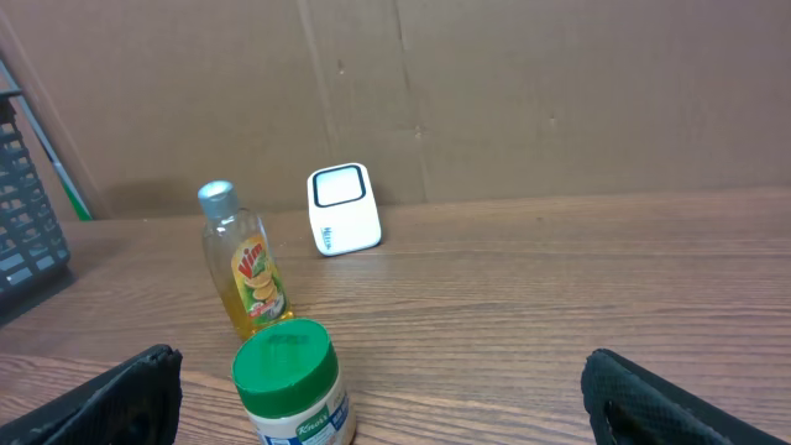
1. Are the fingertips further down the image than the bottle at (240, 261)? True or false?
True.
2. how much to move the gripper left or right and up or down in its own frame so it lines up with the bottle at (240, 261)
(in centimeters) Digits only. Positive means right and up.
(-14.1, -11.6)
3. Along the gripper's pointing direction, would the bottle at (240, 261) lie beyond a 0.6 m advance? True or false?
False.
